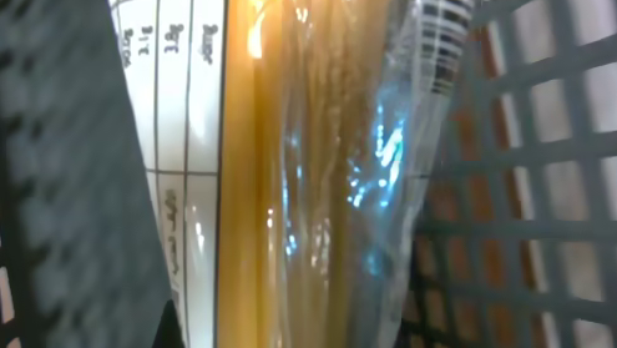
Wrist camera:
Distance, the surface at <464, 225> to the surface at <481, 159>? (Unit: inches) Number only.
1.6
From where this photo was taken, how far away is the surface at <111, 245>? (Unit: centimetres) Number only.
23.1
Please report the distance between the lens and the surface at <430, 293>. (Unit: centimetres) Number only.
27.2
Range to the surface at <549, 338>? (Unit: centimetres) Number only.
20.8
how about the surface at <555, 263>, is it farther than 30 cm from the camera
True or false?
false
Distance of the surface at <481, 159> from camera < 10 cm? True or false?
false
